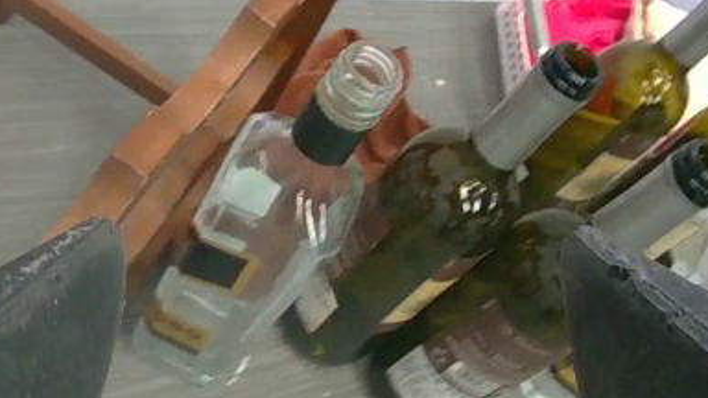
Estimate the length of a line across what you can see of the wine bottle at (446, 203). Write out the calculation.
Actual size ≈ 6.8 cm
Endpoints: (396, 157), (491, 244)
Apparent size = √((491 − 396)² + (244 − 157)²) = 129 px
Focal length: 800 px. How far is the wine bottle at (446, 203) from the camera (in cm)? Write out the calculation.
Depth = focal length × actual size / apparent size = 800 × 6.8 / 129 = 42.2 cm
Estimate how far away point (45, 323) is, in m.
0.111
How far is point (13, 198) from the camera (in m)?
0.517
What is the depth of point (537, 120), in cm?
36.8
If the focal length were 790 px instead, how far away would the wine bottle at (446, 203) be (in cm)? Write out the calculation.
Depth = focal length × actual size / apparent size = 790 × 6.8 / 129 = 41.6 cm
